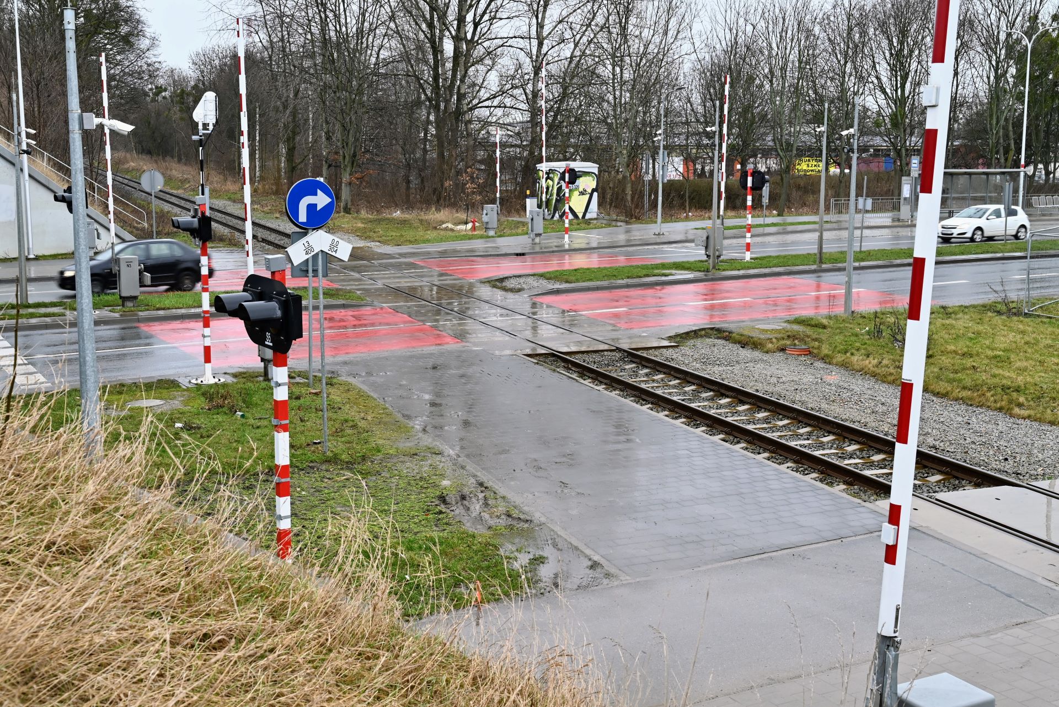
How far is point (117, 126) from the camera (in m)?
11.90
